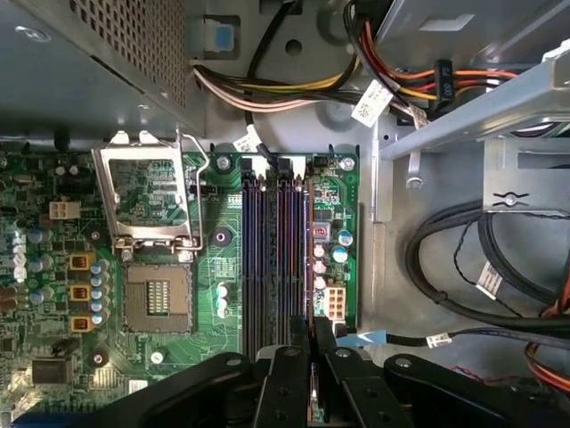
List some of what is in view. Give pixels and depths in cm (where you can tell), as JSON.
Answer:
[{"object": "open processor socket", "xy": [158, 293], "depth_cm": 20.8}, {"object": "ram", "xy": [308, 267]}, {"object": "white connector", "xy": [335, 300], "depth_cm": 19.9}]

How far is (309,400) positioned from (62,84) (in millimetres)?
121

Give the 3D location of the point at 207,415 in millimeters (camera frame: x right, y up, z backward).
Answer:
(-21, -54, -96)

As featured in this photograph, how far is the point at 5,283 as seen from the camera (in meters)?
0.209

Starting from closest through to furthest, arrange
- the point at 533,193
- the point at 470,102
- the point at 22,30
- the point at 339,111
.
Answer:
the point at 22,30 < the point at 470,102 < the point at 533,193 < the point at 339,111

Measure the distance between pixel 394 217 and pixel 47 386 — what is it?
23.7 centimetres

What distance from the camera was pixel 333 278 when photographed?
0.665 ft

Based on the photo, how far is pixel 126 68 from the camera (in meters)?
0.110

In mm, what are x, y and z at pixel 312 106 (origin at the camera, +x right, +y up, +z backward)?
(16, 68, -214)

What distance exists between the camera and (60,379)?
0.211 meters

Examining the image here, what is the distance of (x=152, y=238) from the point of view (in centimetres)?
20.1

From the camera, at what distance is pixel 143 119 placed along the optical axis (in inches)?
6.24

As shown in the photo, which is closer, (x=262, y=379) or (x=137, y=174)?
(x=262, y=379)

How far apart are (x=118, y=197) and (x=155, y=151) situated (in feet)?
0.127

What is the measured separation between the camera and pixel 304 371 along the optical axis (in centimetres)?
10.0

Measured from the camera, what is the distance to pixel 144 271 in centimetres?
20.7

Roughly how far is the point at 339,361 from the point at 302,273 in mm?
94

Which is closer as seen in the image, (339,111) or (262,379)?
(262,379)
